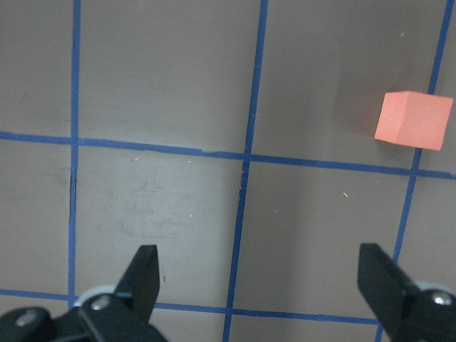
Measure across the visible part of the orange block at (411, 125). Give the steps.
Actual span ~ 6.4 cm
Opposite edges: (408, 146), (418, 92)
Span in pixels = sqrt((418 - 408)**2 + (146 - 92)**2) = 55 px
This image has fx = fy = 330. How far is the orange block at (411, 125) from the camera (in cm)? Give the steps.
Depth = focal length * actual span / span in pixels = 330 * 6.4 / 55 = 38.4 cm
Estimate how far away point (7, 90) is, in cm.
44.3
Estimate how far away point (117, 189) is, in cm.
47.2
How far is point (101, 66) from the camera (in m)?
0.440
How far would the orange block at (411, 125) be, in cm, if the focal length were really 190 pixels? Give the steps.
Depth = focal length * actual span / span in pixels = 190 * 6.4 / 55 = 22.1 cm
